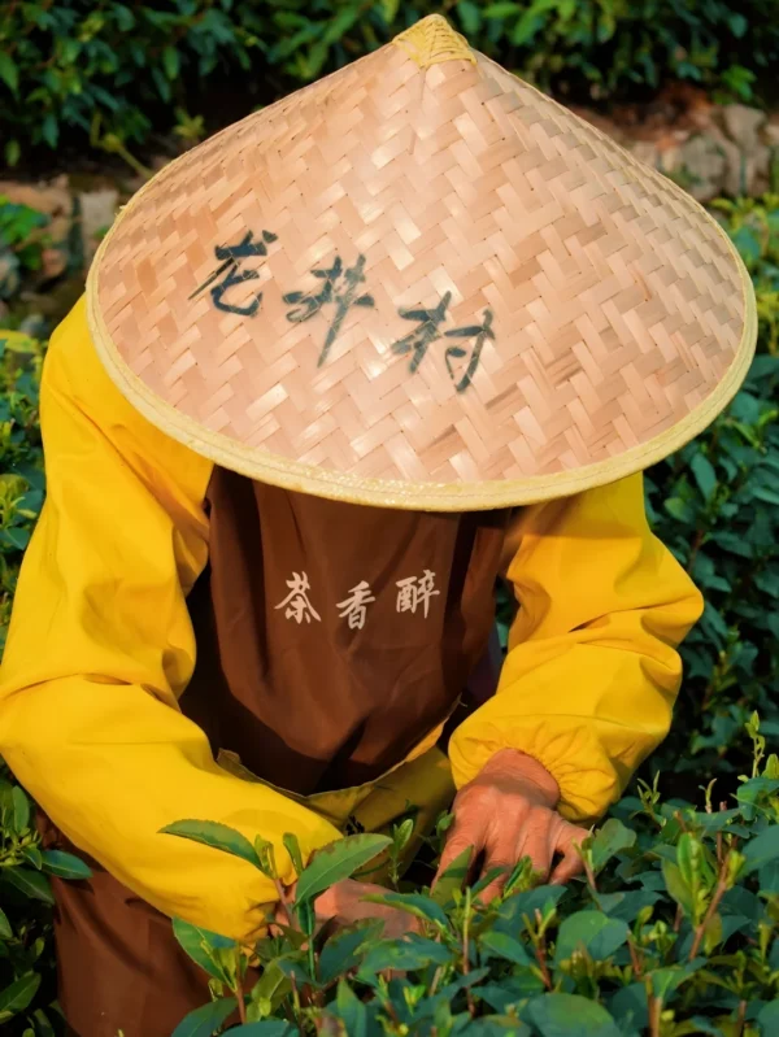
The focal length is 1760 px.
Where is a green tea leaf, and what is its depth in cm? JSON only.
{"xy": [214, 837], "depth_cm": 113.9}
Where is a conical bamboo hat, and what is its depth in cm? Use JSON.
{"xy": [420, 291], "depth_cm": 119.5}
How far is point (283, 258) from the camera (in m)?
1.221
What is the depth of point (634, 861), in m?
1.249
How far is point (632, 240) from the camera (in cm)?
126.1
